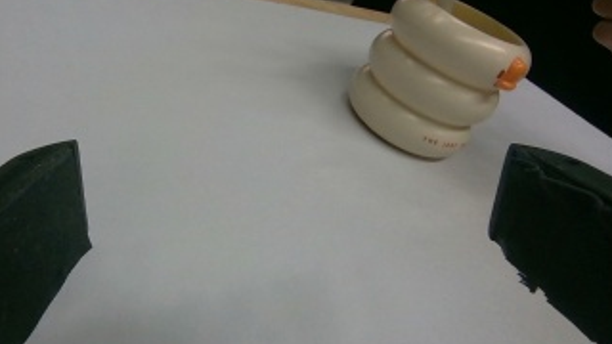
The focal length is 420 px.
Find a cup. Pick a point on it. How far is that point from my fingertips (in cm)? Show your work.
Where the fingertips would meet: at (284, 169), depth ≈ 11.4 cm
Cup: at (450, 58), depth ≈ 26.7 cm
Forward = object depth - fingertip depth = 26.7 - 11.4 = 15.3 cm
Right of the fingertips ≈ 12.1 cm
Down from the fingertips ≈ -6.2 cm
Total distance = sqrt(forward^2 + right^2 + down^2) = sqrt(15.3^2 + 12.1^2 + (-6.2)^2) = 20.5 cm
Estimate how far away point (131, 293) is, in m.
0.158
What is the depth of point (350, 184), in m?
0.262
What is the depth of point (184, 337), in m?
0.152
